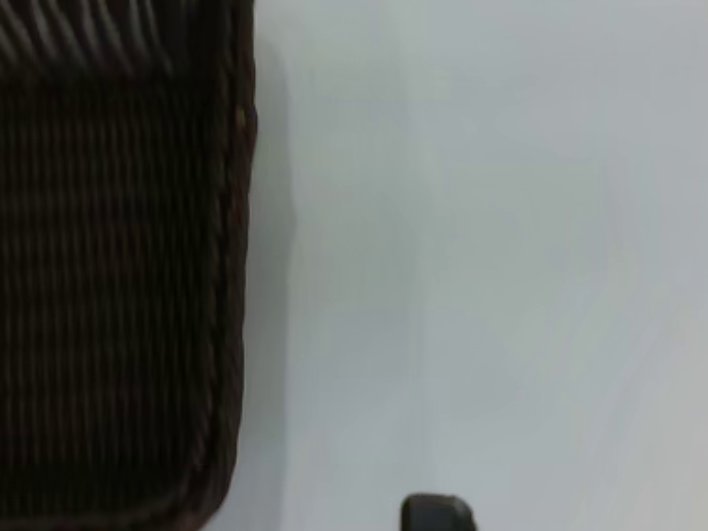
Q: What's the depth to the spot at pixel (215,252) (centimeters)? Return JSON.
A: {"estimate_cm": 47.5}
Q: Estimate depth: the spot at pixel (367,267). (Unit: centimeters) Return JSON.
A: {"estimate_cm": 55.9}
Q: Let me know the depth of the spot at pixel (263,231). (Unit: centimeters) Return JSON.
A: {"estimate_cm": 57.0}
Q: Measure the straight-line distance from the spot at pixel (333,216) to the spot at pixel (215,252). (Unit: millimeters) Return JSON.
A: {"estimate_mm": 110}
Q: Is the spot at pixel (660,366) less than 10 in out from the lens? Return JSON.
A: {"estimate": false}
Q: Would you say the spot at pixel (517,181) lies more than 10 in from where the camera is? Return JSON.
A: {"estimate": true}
